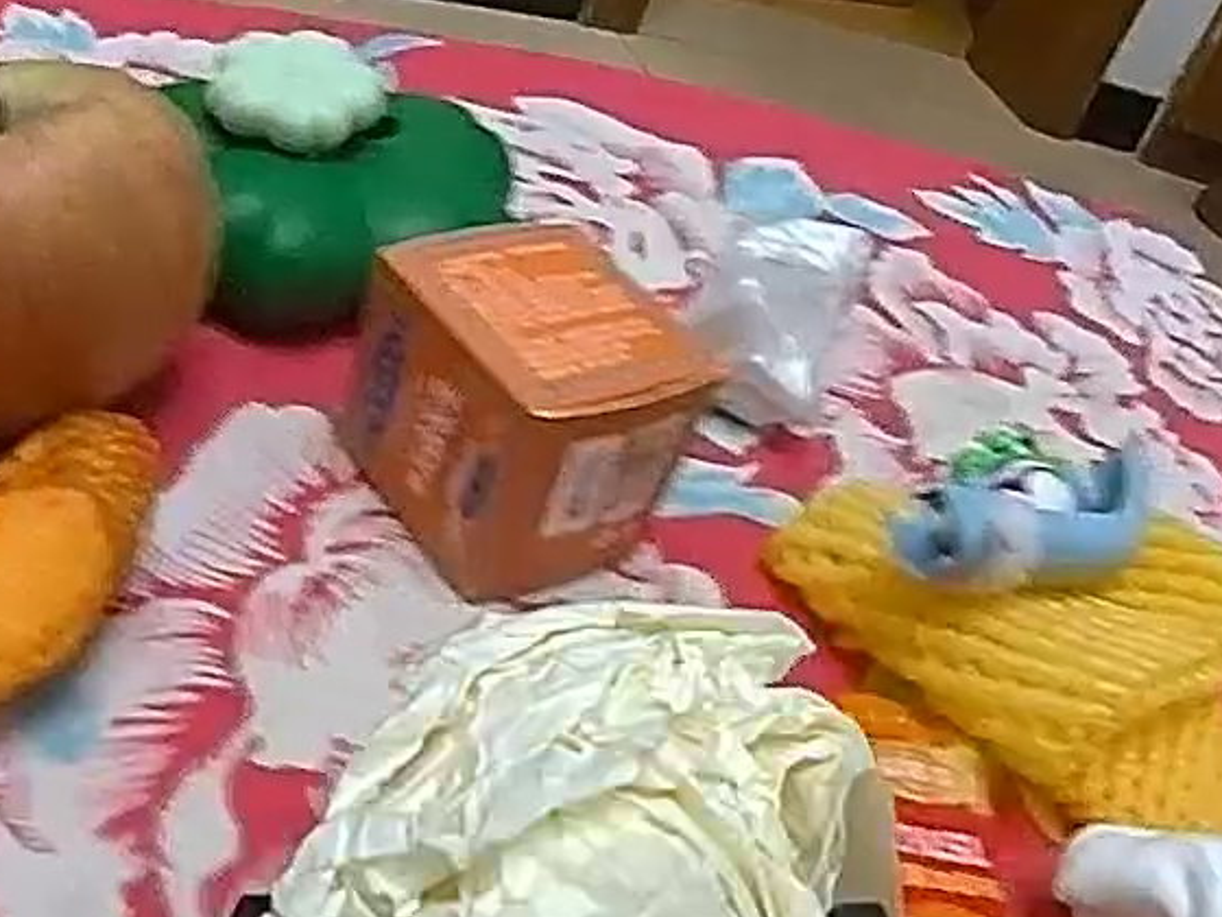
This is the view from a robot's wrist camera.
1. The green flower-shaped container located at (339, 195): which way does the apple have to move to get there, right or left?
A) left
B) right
B
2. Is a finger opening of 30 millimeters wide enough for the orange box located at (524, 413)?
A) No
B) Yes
A
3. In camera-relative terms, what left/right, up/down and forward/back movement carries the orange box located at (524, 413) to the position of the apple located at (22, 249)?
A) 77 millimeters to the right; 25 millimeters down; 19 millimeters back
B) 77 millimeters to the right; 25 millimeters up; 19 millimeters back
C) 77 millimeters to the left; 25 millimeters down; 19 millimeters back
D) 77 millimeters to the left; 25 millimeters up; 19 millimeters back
D
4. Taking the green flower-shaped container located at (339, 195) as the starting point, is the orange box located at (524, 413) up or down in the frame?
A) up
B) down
B
